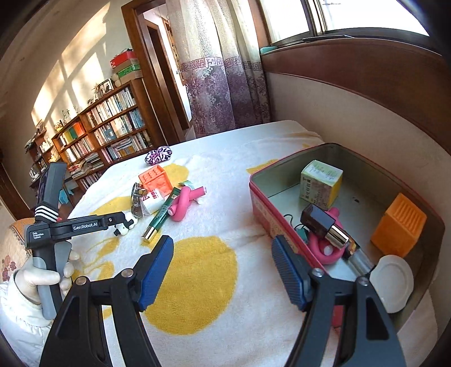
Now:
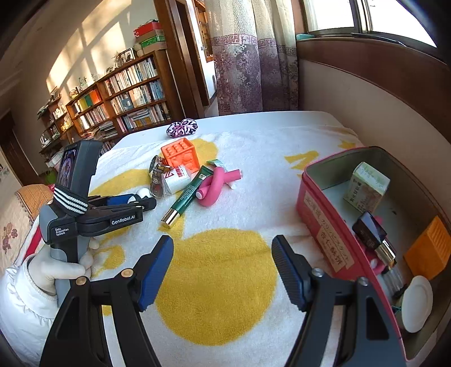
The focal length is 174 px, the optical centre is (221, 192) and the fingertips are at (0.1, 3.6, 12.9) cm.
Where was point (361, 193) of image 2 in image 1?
[313, 188]
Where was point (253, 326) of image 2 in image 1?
[218, 316]
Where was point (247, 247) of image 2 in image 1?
[210, 249]
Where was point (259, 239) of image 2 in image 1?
[219, 242]
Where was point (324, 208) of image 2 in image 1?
[268, 208]
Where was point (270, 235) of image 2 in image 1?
[229, 237]
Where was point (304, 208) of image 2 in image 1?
[257, 211]
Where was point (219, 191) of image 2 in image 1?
[187, 207]
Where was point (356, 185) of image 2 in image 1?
[306, 183]
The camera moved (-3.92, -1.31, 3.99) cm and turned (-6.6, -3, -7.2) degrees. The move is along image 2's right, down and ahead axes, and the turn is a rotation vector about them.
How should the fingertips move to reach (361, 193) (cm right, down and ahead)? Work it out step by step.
Match in image 1: (313, 188)
Lens distortion: too large to triangulate
Depth ≈ 16.6 cm
Right of the camera ≈ 17.7 cm
Down from the camera ≈ 0.0 cm
From the fingertips = (right, down, depth) - fingertips = (17.7, 0.0, 16.6) - (0.1, 3.6, 12.9) = (17.6, -3.6, 3.7) cm
Between the fingers? no
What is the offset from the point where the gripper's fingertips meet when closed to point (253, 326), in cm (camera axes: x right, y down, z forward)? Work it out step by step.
Match in image 1: (218, 316)
Lens distortion: too large to triangulate
Depth ≈ 12.4 cm
Right of the camera ≈ 3.0 cm
Down from the camera ≈ 12.4 cm
From the fingertips = (right, down, depth) - fingertips = (3.0, 12.4, 12.4) - (0.1, 3.6, 12.9) = (2.9, 8.8, -0.5) cm
Between the fingers? no
